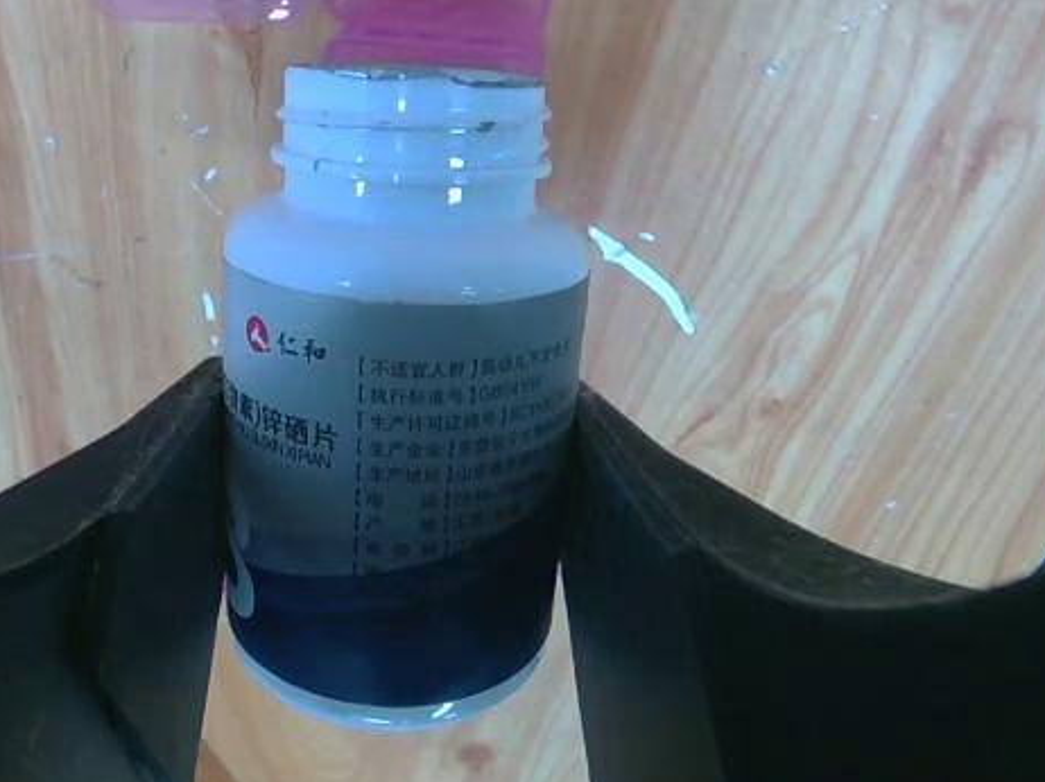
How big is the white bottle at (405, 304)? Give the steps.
True size ≈ 8.4 cm
Edges: (398, 727), (410, 71)
Size in the image = sqrt((410 - 398)^2 + (727 - 71)^2) = 656 px
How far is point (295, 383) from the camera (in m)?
0.106
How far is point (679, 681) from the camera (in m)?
0.078
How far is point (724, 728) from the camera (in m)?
0.067
